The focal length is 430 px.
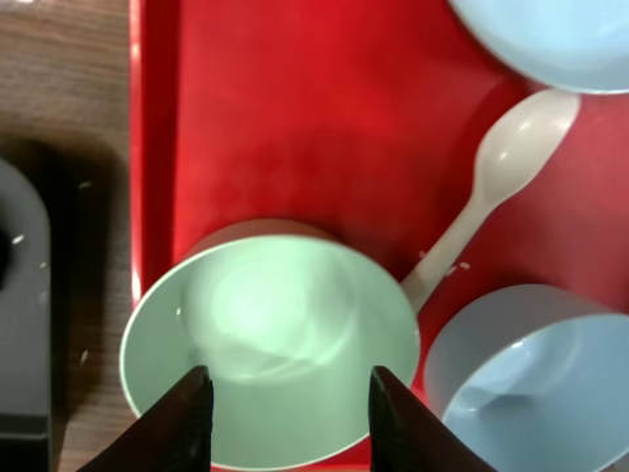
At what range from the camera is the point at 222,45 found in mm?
159

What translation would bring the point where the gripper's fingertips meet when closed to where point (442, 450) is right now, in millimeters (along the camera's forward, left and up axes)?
(-35, -24, 4)

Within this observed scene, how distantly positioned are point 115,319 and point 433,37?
19.1cm

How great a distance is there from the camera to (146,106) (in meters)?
0.152

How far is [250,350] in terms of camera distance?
0.220 meters

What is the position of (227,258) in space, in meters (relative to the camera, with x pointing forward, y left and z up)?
(0.196, 0.041, -0.011)

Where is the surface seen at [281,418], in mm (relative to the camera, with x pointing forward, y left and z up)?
(209, 17, -90)

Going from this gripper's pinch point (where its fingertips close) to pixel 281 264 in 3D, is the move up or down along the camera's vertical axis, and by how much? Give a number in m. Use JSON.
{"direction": "up", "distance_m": 0.021}

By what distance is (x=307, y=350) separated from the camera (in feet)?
0.730

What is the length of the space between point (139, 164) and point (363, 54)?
0.098 m

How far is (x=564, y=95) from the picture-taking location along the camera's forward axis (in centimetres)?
17.6

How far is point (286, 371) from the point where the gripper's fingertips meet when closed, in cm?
13.5

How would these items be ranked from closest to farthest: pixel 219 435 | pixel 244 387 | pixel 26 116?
pixel 26 116, pixel 219 435, pixel 244 387

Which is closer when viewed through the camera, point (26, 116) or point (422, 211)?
point (26, 116)

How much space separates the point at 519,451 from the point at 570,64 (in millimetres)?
206

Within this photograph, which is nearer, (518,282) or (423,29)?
(423,29)

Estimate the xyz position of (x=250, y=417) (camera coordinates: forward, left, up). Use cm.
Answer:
(20.8, 3.1, -9.0)

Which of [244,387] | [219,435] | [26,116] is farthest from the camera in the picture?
[244,387]

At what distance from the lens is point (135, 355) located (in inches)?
6.41

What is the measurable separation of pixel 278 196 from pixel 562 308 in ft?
0.446

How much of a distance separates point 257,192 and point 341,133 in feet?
0.144

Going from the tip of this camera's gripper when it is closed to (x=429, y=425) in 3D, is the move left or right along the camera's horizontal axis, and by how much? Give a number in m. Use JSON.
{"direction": "right", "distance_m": 0.024}

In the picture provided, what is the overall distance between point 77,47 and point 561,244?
0.239 meters

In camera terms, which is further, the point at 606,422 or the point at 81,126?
the point at 606,422

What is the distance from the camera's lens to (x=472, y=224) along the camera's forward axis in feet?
0.646

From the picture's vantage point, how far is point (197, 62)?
0.526 ft

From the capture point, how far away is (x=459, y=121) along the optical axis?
0.188m
